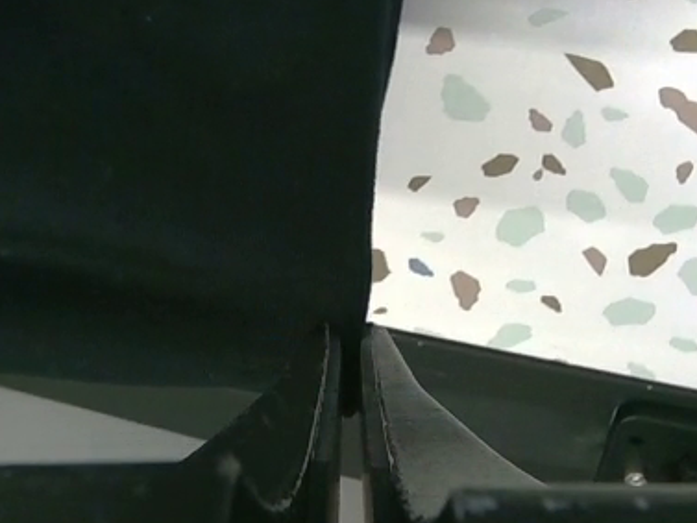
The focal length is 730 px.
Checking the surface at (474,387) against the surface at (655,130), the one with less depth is the surface at (655,130).
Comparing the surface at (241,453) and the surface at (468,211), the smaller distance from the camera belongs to the surface at (241,453).
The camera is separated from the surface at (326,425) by 9 centimeters.
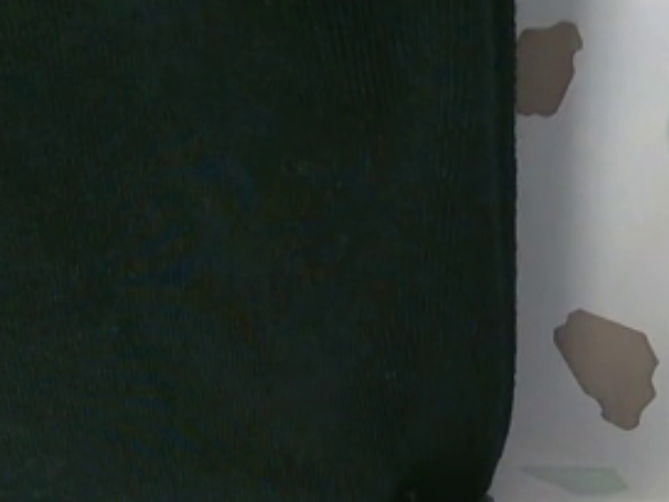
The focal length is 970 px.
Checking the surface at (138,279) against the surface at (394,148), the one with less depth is the surface at (394,148).
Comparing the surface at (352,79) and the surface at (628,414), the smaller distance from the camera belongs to the surface at (352,79).
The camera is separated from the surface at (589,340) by 12 centimeters.
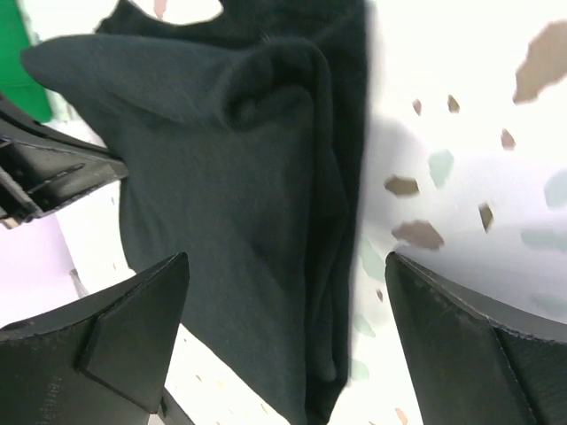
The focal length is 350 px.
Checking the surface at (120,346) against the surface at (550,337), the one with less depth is the surface at (550,337).
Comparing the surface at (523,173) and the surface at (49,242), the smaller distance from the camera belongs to the surface at (523,173).
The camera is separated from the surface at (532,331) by 7 centimeters.
